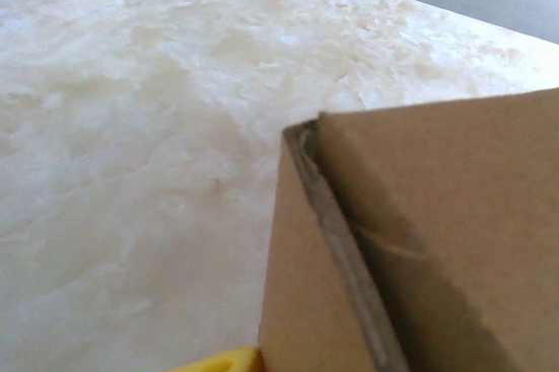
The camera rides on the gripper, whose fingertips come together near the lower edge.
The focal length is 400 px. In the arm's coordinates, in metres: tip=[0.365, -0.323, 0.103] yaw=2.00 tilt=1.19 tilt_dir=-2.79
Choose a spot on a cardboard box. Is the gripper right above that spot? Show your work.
Cardboard box: pixel (461, 241)
Where the gripper would land: (321, 369)
Offset right in the image ≈ 0.008 m
Offset up in the image ≈ -0.004 m
Image right, in the arm's axes = (cos(yaw), sin(yaw)) = (cos(2.00), sin(2.00)) = (-0.416, 0.909)
Image up, in the arm's axes = (-sin(yaw), cos(yaw)) = (-0.909, -0.416)
Move = offset right · image right + offset up · image up = 0.008 · (-0.416, 0.909) + (-0.004) · (-0.909, -0.416) = (0.000, 0.009) m
Target = tip + move = (0.365, -0.323) + (0.000, 0.009) = (0.365, -0.314) m
Distance to move = √(0.000² + 0.009²) = 0.009 m
Lined up (within 0.02 m)? 0.009 < 0.02, so yes
